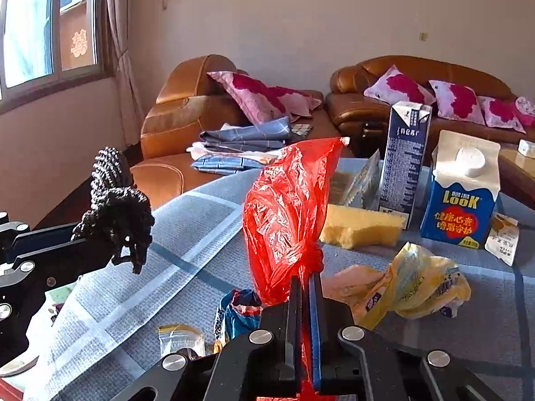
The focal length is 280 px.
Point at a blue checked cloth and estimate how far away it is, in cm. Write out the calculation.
Position in the image: (270, 135)
Edges: (206, 146), (291, 131)
Size in pixels = √((291 − 206)² + (146 − 131)²) = 86 px
Actual size ≈ 33.1 cm
Depth = focal length × actual size / size in pixels = 280 × 33.1 / 86 = 107.8 cm
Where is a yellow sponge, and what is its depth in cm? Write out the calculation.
Position in the image: (347, 226)
Edges: (359, 246), (365, 209)
Size in pixels = √((365 − 359)² + (246 − 209)²) = 37 px
Actual size ≈ 3.5 cm
Depth = focal length × actual size / size in pixels = 280 × 3.5 / 37 = 26.5 cm
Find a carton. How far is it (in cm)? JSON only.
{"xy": [464, 186], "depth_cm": 23.2}
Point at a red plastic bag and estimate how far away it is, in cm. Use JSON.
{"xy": [285, 206], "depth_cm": 14.5}
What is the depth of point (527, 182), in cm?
82.4
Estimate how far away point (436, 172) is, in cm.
24.1
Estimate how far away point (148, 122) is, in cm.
113.9
